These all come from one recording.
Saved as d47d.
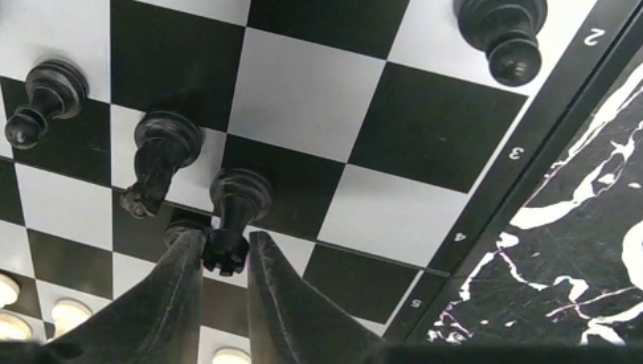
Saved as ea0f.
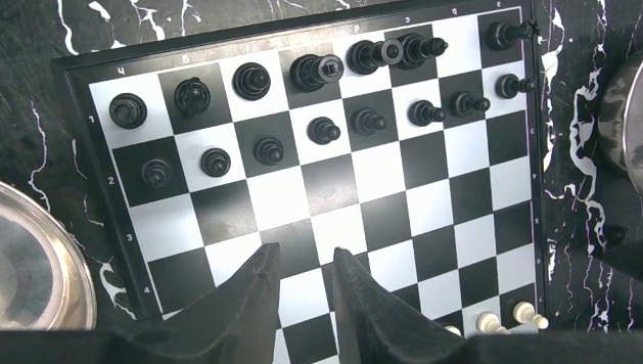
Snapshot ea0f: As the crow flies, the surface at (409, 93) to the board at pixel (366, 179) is 6 centimeters.
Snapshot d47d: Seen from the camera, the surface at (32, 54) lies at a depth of 13 centimeters.
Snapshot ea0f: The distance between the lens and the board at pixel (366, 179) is 27 centimeters.
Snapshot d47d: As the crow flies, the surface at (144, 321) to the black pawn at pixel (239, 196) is 7 centimeters.
